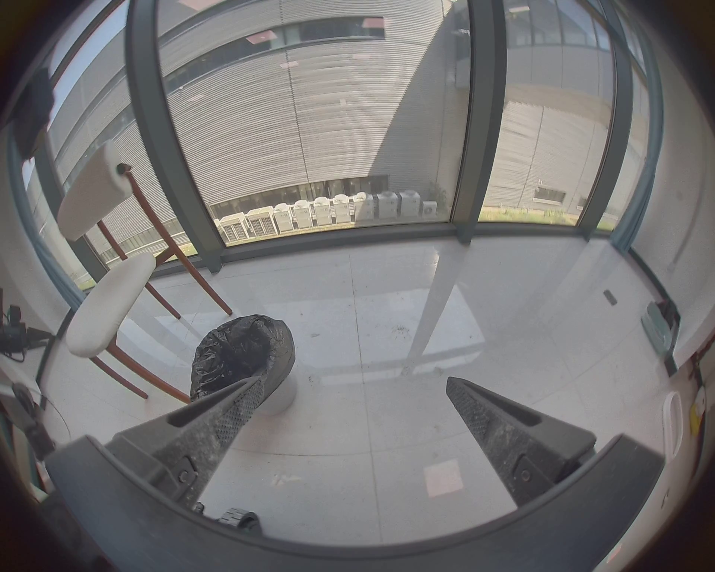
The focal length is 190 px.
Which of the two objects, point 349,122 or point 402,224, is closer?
point 349,122

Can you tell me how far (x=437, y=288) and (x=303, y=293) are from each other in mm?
569

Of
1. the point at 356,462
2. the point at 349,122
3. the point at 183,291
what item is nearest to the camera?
the point at 356,462

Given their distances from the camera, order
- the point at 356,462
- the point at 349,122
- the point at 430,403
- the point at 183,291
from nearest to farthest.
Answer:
the point at 356,462, the point at 430,403, the point at 349,122, the point at 183,291

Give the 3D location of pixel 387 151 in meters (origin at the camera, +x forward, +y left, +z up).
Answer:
(0.748, -0.141, 0.601)

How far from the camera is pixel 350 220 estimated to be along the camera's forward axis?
0.99 metres

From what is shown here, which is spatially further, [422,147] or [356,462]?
[422,147]

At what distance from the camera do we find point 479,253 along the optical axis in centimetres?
90.2

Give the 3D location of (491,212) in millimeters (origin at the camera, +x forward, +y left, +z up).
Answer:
(959, -801, 438)

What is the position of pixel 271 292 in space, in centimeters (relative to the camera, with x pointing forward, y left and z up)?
(82.7, 38.2, -2.8)

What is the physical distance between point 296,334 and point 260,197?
68.0 cm

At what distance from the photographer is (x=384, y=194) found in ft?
2.96

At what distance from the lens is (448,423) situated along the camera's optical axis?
444 mm

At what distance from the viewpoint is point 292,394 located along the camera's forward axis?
20.66 inches

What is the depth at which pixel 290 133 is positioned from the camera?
652 mm

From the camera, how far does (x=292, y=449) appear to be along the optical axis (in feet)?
1.38

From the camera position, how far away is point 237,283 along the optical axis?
34.83 inches

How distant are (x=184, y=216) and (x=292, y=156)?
582 millimetres

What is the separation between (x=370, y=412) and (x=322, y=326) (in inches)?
13.39

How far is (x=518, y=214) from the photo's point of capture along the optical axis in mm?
968

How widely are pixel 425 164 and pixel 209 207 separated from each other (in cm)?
111.8

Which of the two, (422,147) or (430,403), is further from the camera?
(422,147)

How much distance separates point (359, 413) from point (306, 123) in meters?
1.06
